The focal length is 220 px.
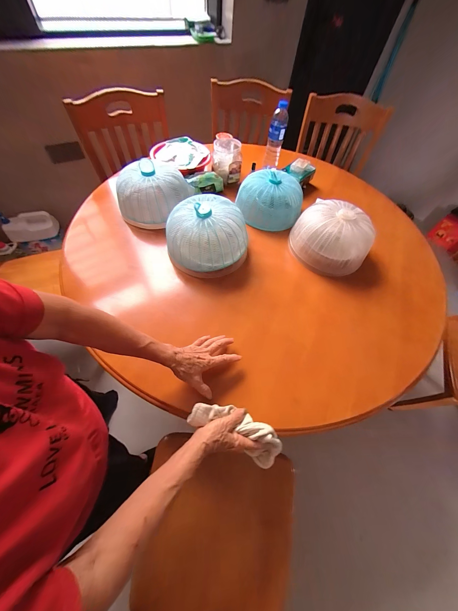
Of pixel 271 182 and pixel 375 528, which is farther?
pixel 375 528

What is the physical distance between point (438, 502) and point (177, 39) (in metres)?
2.916

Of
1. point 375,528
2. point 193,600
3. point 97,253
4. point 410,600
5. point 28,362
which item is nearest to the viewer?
point 28,362

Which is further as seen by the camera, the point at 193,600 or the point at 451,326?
the point at 451,326

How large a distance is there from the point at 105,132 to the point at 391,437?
228.9 cm

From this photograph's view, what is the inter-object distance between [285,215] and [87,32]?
1373 mm

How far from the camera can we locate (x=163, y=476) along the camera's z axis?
0.346 meters

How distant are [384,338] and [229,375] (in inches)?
16.57

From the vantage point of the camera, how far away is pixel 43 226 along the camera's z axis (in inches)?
51.92

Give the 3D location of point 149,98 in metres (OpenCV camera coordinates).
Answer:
(-0.360, -0.934, 0.997)

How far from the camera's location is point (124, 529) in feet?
0.943

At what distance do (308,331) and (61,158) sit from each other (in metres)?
1.554

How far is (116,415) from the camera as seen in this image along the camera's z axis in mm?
1064

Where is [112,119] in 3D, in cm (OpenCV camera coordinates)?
(-52.3, -83.0, 98.9)

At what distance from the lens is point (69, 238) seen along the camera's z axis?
68.23 inches

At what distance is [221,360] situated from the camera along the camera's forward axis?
0.465 m

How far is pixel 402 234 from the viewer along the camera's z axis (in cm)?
82.3

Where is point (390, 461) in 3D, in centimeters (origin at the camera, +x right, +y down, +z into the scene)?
(96.8, 93.5, 132.5)

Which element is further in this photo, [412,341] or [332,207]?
[332,207]

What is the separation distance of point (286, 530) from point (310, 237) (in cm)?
84.9

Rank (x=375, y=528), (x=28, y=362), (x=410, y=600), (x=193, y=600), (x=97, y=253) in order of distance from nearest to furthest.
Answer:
(x=28, y=362), (x=193, y=600), (x=410, y=600), (x=375, y=528), (x=97, y=253)

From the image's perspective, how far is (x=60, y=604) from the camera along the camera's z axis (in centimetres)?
19.2

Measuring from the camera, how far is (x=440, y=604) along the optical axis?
92.4 centimetres
